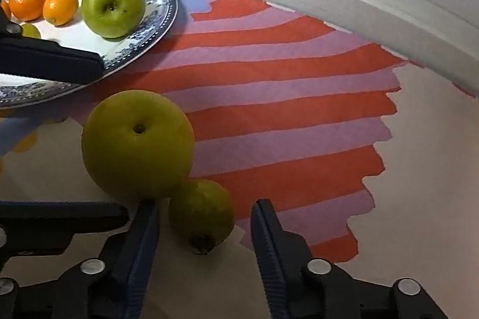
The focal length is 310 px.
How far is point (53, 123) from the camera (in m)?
0.174
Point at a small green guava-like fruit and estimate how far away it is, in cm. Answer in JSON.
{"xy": [202, 214], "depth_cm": 11.5}
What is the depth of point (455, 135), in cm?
17.0
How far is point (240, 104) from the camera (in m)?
0.187
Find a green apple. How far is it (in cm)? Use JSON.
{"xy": [113, 6], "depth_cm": 20.6}
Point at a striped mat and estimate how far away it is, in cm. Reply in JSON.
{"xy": [276, 80], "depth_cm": 20.3}
